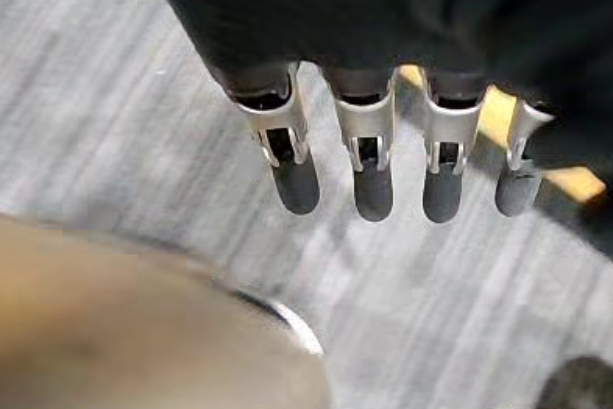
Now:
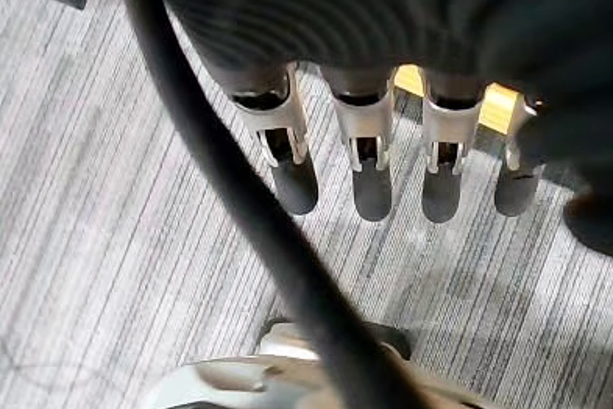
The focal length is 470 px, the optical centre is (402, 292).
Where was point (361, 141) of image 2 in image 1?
on the gripper
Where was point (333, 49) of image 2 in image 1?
on the gripper
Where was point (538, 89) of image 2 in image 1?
on the gripper
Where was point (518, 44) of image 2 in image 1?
on the gripper
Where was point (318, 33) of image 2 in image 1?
on the gripper
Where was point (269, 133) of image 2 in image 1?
on the gripper
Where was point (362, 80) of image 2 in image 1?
on the gripper
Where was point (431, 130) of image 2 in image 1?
on the gripper
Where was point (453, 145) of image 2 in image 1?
on the gripper
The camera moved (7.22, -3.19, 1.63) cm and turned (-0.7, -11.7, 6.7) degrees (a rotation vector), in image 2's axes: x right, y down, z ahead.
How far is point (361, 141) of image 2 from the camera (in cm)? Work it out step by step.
Match in image 1: it moves with the camera, so can't triangulate
Depth by eye ≈ 15.0 cm
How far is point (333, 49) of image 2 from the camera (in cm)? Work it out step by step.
Match in image 1: it moves with the camera, so can't triangulate
Depth by eye ≈ 7.8 cm
